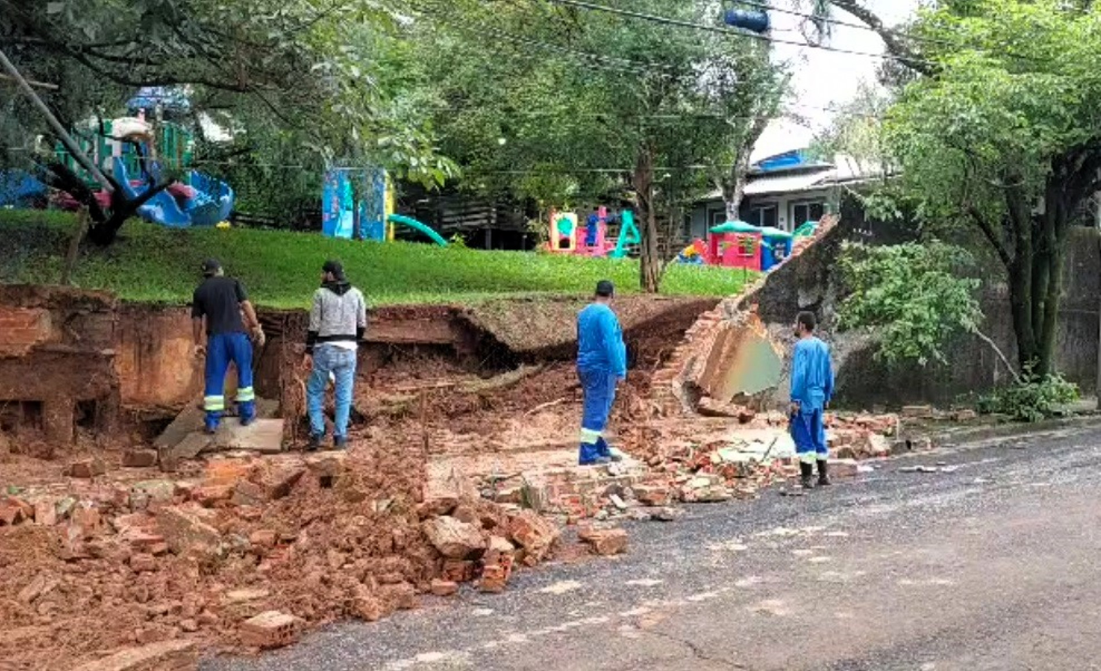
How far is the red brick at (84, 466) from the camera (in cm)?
916.4
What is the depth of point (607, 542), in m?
7.426
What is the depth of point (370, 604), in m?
5.895
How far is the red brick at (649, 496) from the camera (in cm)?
929.7
